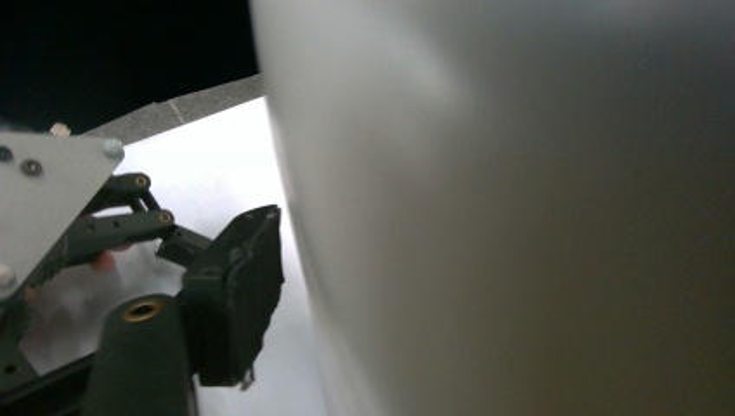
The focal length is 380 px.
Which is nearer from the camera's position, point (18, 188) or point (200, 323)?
point (200, 323)

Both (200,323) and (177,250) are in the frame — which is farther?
(177,250)

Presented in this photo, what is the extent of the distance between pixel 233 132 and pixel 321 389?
208 millimetres

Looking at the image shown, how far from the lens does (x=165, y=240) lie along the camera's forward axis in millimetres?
204

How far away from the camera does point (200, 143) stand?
296mm

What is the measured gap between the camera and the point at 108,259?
0.668ft

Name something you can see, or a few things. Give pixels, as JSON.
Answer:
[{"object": "bottle wall", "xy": [520, 217]}]

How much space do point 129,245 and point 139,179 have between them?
1.38 inches

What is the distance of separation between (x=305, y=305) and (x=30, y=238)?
5.30 inches

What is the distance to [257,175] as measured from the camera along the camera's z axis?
27.5cm

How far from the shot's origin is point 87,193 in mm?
121

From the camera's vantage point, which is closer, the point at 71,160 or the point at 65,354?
the point at 71,160

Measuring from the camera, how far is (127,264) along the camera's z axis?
0.229m

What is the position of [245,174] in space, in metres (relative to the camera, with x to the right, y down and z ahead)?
(-0.089, -0.024, 0.277)

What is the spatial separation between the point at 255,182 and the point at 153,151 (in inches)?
3.52

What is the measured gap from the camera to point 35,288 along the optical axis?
0.706 ft

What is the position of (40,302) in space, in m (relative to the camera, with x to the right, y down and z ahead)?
(-0.184, 0.054, 0.211)

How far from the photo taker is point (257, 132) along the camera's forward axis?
0.304 metres
